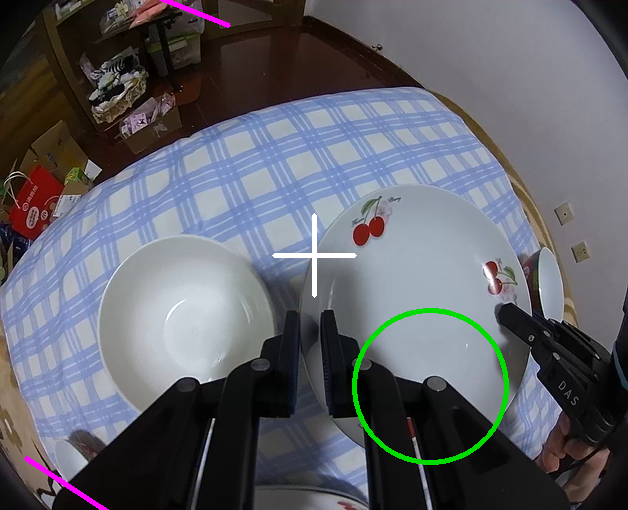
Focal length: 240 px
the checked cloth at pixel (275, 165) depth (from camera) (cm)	24
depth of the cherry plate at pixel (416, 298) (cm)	16
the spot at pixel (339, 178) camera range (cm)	24
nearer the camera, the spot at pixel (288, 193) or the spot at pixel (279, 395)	spot at pixel (279, 395)
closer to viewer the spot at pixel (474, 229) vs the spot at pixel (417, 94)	spot at pixel (474, 229)
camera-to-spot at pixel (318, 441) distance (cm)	17
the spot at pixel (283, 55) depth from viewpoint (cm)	106
